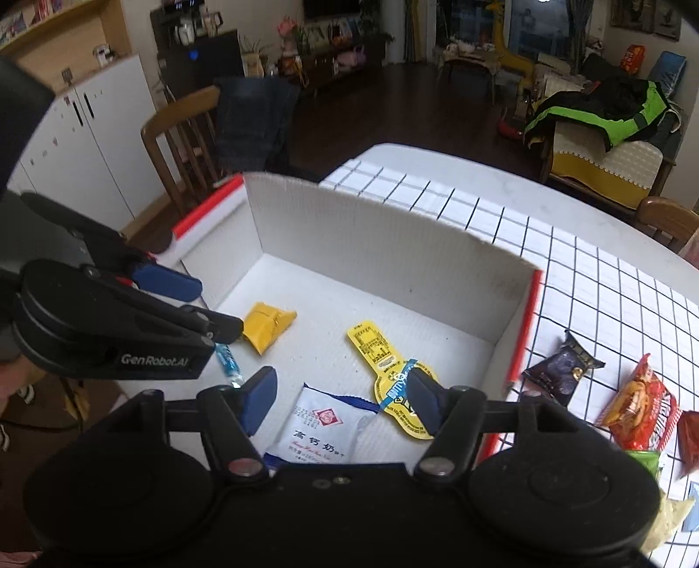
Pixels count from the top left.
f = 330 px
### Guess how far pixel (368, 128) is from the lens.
approx. 2.13 metres

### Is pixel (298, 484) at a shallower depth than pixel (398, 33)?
yes

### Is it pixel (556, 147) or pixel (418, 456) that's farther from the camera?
pixel (556, 147)

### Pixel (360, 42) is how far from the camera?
approx. 2.85 metres

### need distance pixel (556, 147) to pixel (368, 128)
approx. 1.31 metres

